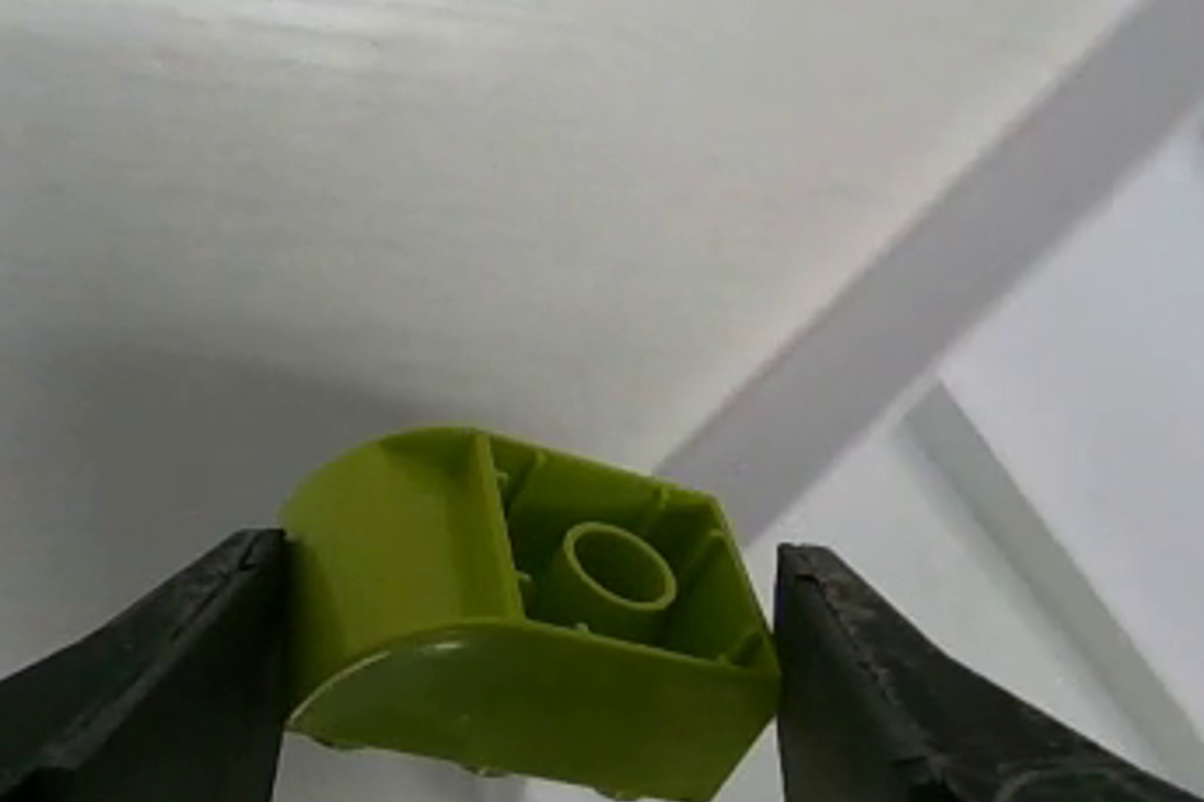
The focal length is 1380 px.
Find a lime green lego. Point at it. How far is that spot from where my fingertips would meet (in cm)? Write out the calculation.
Where the fingertips would meet: pixel (533, 575), depth ≈ 14.9 cm
Lime green lego: pixel (519, 607), depth ≈ 13.1 cm
Forward = object depth - fingertip depth = 13.1 - 14.9 = -1.8 cm
Right of the fingertips ≈ -0.1 cm
Down from the fingertips ≈ 0.1 cm
Straight-line distance = sqrt(forward^2 + right^2 + down^2) = sqrt((-1.8)^2 + (-0.1)^2 + 0.1^2) = 1.8 cm
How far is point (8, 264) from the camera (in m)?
0.20
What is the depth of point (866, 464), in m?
0.26
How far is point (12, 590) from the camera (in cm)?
21.4
